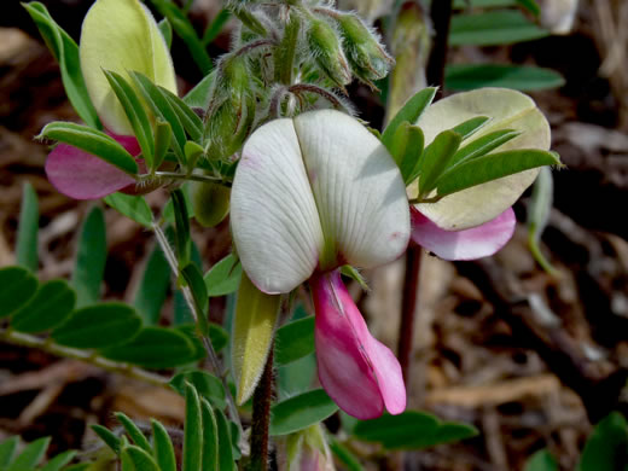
What's the distance to the green leaflet at 253,336 from the camera position? Round it. Don't use digits. Answer: fourteen centimetres
whether point 75,332 is farther from the viewer than the flower bud at 364,48
Yes or no? Answer: yes
what depth is the white petal at 274,210 at
Round it. Don't use digits. Answer: fourteen centimetres
Distance, the flower bud at 364,48 to the green leaflet at 253,336? Round it. Don't use digits. Answer: three centimetres
Find the depth of the pink keel petal at 353,355. Round it. Don't use digits. Answer: fourteen centimetres
